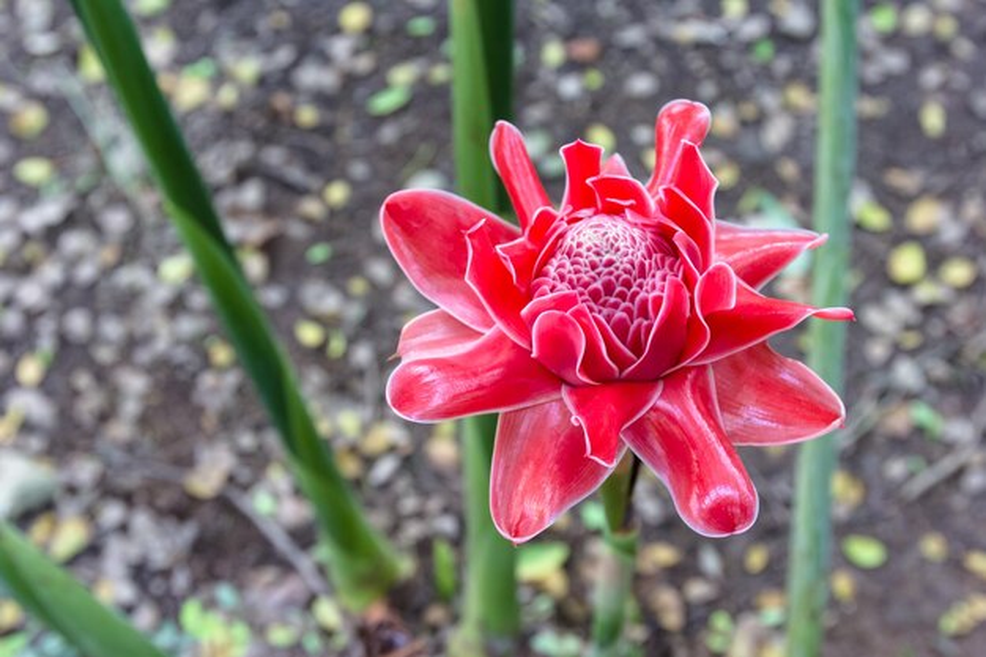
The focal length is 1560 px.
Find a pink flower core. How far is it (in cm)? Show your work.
Position in the image: (613, 274)
Edges: (559, 240), (660, 308)
Size in pixels = √((660 − 559)² + (308 − 240)²) = 122 px
Actual size ≈ 3.5 cm
Distance = focal length × actual size / size in pixels = 1560 × 3.5 / 122 = 44.8 cm
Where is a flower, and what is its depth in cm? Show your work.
Position in the image: (605, 331)
Edges: (385, 237), (841, 423)
Size in pixels = √((841 − 385)² + (423 − 237)²) = 492 px
Actual size ≈ 14.4 cm
Distance = focal length × actual size / size in pixels = 1560 × 14.4 / 492 = 45.7 cm
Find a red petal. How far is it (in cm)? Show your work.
Position in the image: (470, 382)
Edges: (388, 393), (550, 372)
Size in pixels = √((550 − 388)² + (393 − 372)²) = 163 px
Actual size ≈ 4.7 cm
Distance = focal length × actual size / size in pixels = 1560 × 4.7 / 163 = 45.0 cm
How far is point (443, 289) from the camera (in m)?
0.478
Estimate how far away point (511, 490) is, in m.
0.455
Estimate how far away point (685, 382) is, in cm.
45.7
